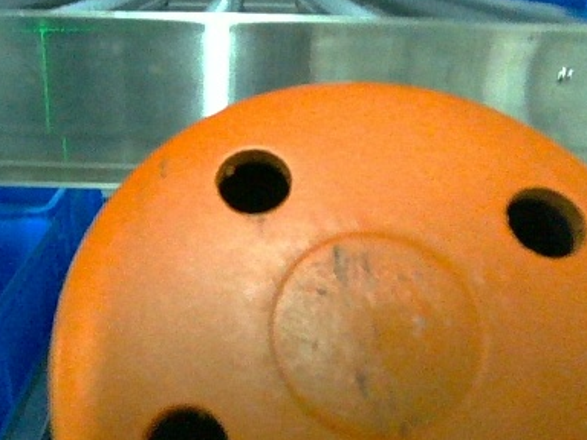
Relative to the point at (462,268), how far back does the point at (84,205) sit? Reply in plain English.
Roughly 112.3 cm.
What's the camera depth reading for the point at (389,433)? Reply in plain English.
About 6.3 cm from the camera.
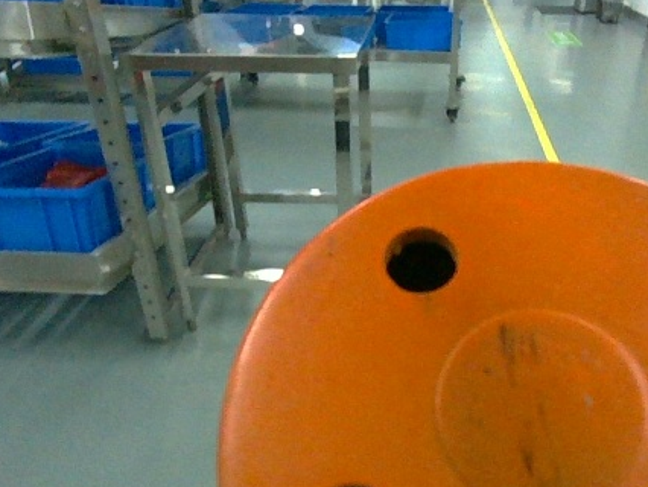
What's the camera depth reading for the orange cap at (554,429)? Reply in plain English.
About 6.8 cm from the camera.
